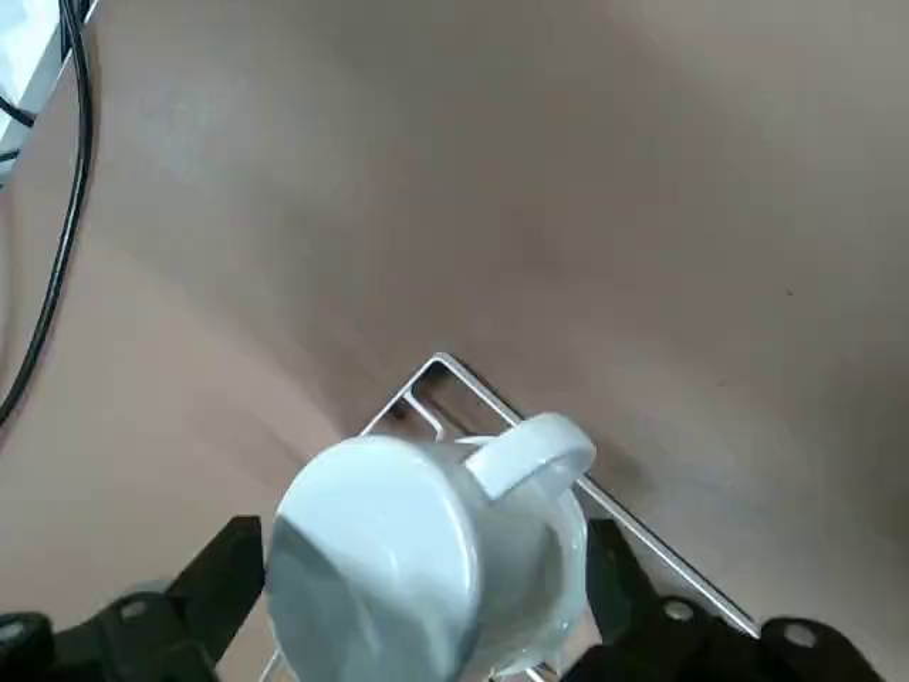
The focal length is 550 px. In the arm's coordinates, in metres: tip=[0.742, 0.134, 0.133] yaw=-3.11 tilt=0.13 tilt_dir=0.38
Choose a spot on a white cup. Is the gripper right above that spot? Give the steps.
White cup: at (428, 560)
Where the gripper would land: (427, 527)
Error right in the picture ≈ 0.006 m
Error up in the picture ≈ 0.010 m, after correcting for the viewing angle (in raw pixels, the point is below the landing spot)
Picture right, in the arm's axes = (cos(yaw), sin(yaw)) = (cos(-3.11), sin(-3.11)) = (-1.000, -0.032)
Picture up, in the arm's axes = (-sin(yaw), cos(yaw)) = (0.032, -1.000)
Move = error right × picture right + error up × picture up = 0.006 × (-1.000, -0.032) + 0.010 × (0.032, -1.000) = (-0.006, -0.010) m
Goal = tip + move = (0.742, 0.134) + (-0.006, -0.010) = (0.736, 0.124) m
Distance to move = √((-0.006)² + (-0.010)²) = 0.012 m
Lined up (within 0.02 m)? 0.012 < 0.02, so yes
